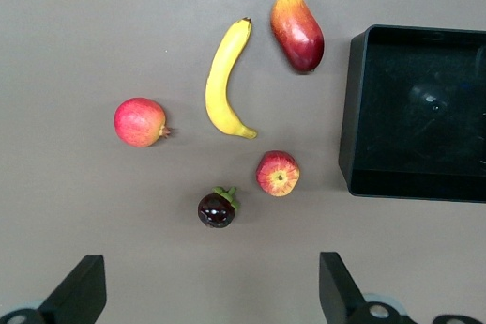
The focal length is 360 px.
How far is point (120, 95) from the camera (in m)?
0.60
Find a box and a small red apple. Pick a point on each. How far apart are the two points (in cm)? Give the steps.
Box: at (439, 115), depth ~ 60.0 cm
Small red apple: at (277, 174), depth ~ 56.0 cm
Difference across the image ~ 29.0 cm
Depth difference = 60.0 - 56.0 = 4.0 cm
Distance = sqrt(difference across the image**2 + depth difference**2) = sqrt(29.0**2 + 4.0**2) = 29.3 cm
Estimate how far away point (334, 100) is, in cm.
59.9
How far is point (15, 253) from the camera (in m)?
0.66
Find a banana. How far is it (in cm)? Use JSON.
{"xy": [225, 119], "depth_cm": 57.9}
